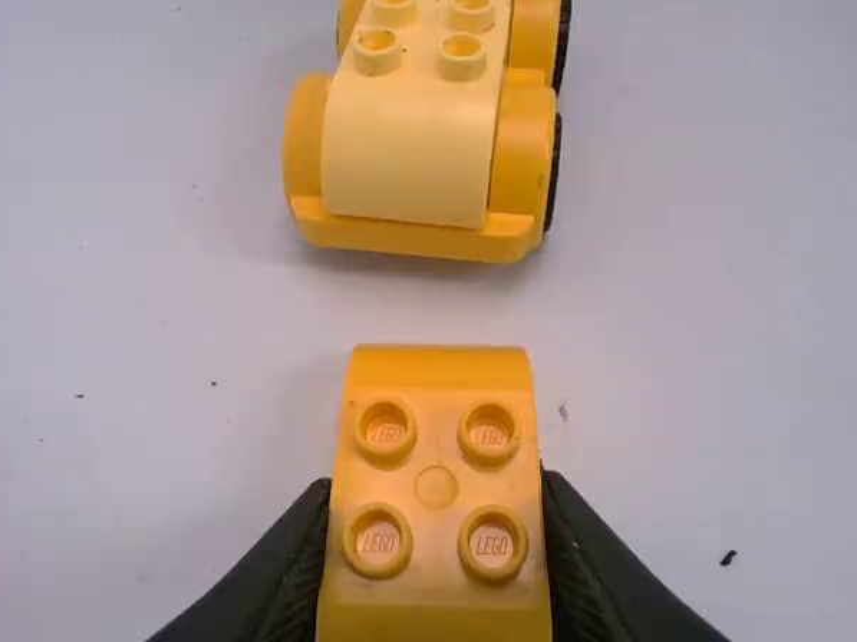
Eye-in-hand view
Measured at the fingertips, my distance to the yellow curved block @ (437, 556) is 1.3 cm.
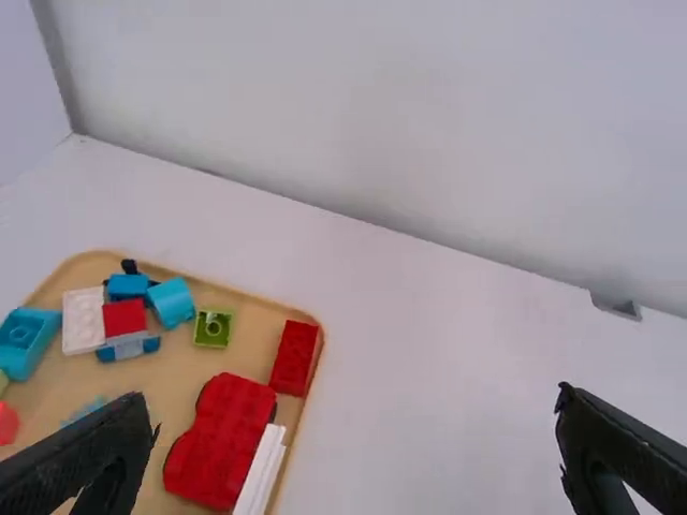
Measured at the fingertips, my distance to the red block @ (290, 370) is 28.2 cm.
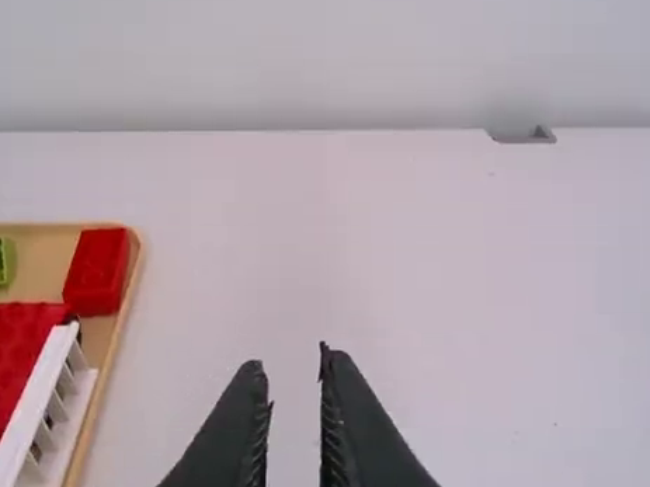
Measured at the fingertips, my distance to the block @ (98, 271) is 28.8 cm.
